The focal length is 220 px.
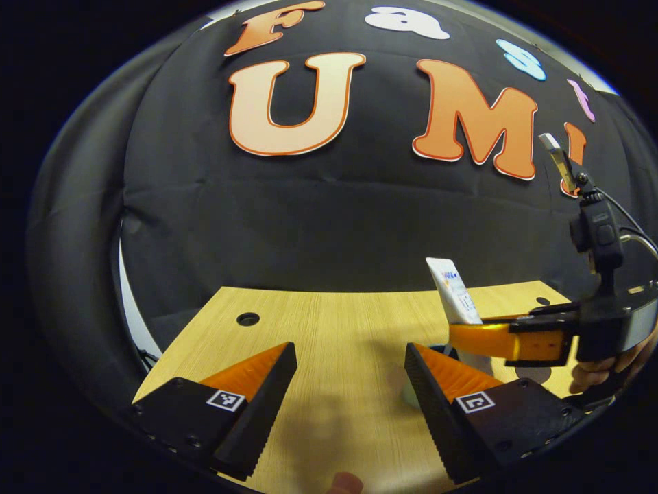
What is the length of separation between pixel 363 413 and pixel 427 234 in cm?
43.8

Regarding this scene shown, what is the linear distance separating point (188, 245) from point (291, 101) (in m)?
0.484

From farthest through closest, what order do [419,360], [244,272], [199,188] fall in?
[244,272]
[199,188]
[419,360]

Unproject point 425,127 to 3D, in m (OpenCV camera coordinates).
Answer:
(0.201, -0.300, 0.377)

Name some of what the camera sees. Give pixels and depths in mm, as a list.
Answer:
- black cloth wall [326, 226]: 491 mm

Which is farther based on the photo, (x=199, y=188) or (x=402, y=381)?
(x=199, y=188)

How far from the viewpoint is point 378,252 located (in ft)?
1.660

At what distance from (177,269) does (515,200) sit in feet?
3.110

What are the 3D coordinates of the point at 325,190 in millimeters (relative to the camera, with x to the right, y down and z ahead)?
(-10, -138, 458)

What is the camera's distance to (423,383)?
0.093m

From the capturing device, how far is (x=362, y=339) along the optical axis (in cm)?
37.8

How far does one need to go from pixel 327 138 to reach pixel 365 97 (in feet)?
0.458

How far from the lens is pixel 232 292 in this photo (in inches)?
21.50

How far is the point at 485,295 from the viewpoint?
483 mm

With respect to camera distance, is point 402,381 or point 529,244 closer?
point 402,381

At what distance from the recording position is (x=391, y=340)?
1.208 feet

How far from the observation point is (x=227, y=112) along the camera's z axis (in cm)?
39.2

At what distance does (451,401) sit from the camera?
0.210ft
